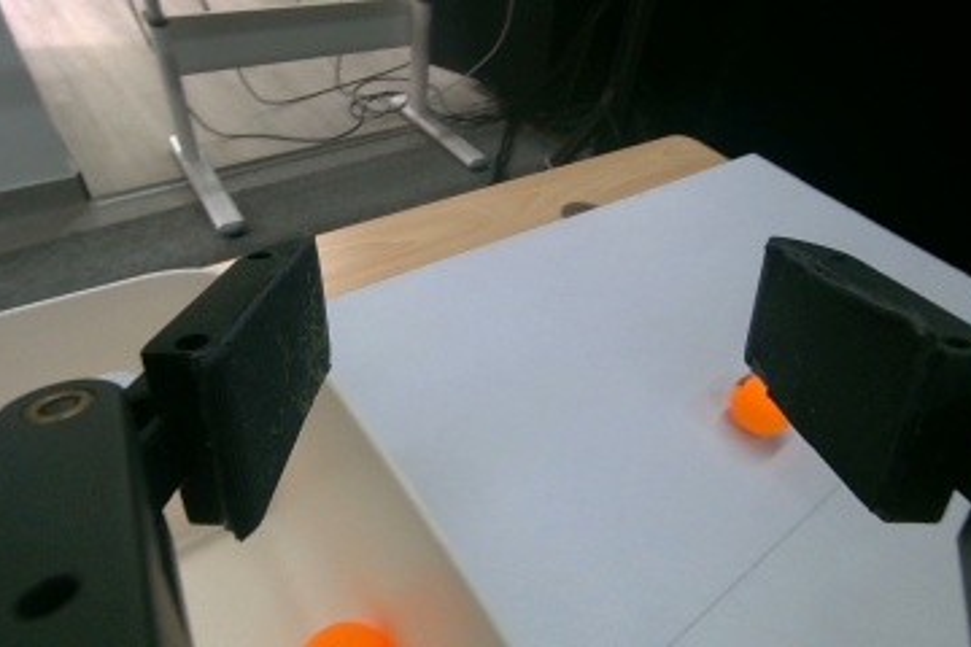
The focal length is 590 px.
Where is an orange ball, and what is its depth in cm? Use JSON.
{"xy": [753, 411], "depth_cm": 35.9}
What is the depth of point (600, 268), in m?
0.489
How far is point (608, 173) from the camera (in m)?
0.655
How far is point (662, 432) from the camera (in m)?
0.370
